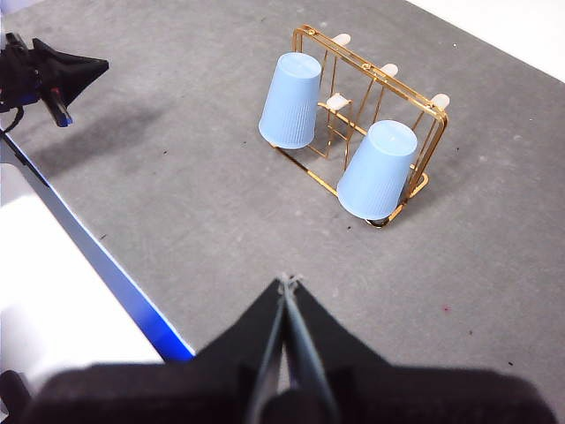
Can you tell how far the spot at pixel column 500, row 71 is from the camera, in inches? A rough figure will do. 29 in.
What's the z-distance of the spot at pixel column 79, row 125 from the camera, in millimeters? 612 mm.
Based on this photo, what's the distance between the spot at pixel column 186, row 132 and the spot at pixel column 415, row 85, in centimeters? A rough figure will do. 40 cm.
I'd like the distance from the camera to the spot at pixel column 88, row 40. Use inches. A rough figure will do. 28 in.
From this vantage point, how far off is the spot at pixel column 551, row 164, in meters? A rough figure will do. 0.62 m.
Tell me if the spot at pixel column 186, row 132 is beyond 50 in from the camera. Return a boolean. False
